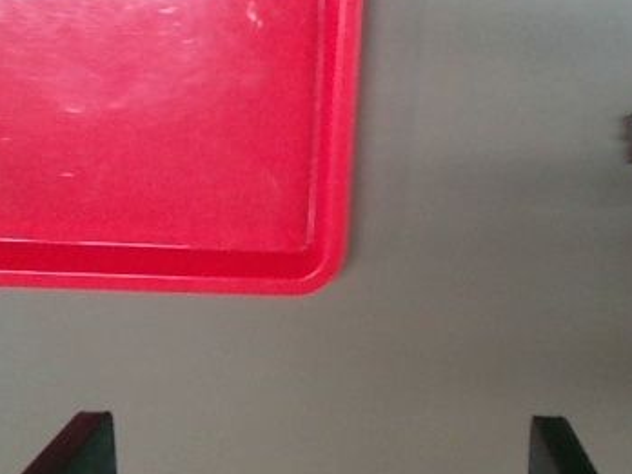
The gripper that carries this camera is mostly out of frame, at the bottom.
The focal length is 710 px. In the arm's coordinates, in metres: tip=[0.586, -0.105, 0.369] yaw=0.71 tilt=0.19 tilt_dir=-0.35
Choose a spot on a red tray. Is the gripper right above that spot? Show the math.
Red tray: at (100, 93)
Where the gripper would land: (307, 152)
Offset right in the picture: about -0.144 m
Offset up in the picture: about 0.047 m
Picture right, in the arm's axes = (cos(yaw), sin(yaw)) = (cos(0.71), sin(0.71)) = (0.758, 0.652)
Picture up, in the arm's axes = (-sin(yaw), cos(yaw)) = (-0.652, 0.758)
Move = offset right * picture right + offset up * picture up = -0.144 * (0.758, 0.652) + 0.047 * (-0.652, 0.758) = (-0.140, -0.058) m
Goal = tip + move = (0.586, -0.105) + (-0.140, -0.058) = (0.446, -0.163) m
Length of the move = sqrt((-0.140)^2 + (-0.058)^2) = 0.152 m
Lined up (within 0.02 m)? 0.152 >= 0.02, so no
